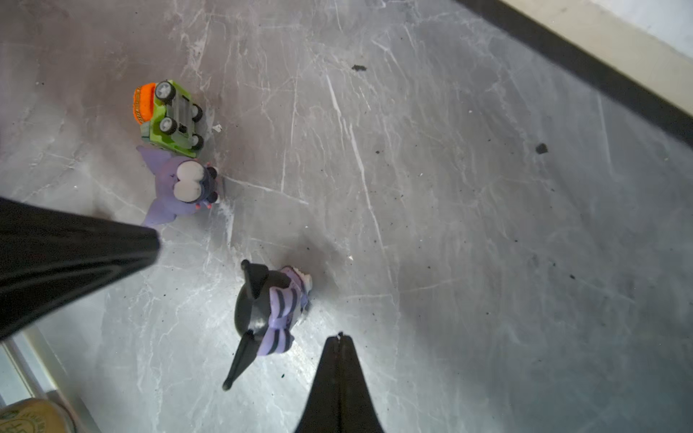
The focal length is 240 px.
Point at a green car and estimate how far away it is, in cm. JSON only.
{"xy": [167, 116], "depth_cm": 16.2}
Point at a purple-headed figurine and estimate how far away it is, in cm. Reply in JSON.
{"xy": [184, 181], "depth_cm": 13.5}
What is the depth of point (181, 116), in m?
0.171
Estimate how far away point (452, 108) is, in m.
0.166
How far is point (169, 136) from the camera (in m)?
0.163
